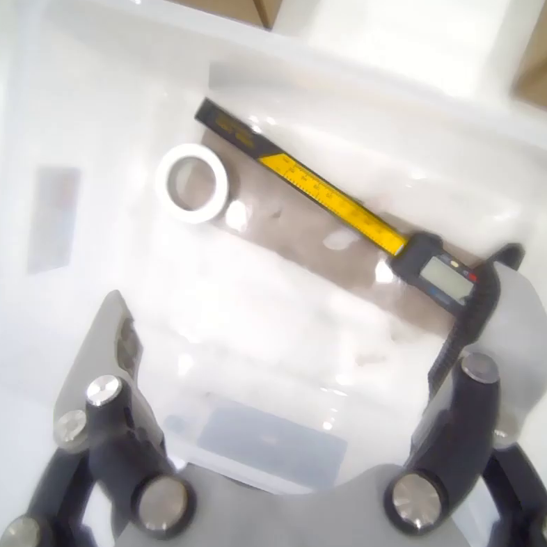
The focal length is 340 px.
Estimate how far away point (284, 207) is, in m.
0.229
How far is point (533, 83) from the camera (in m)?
0.182
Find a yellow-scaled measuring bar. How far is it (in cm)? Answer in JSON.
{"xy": [213, 117], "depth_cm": 21.5}
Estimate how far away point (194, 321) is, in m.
0.255
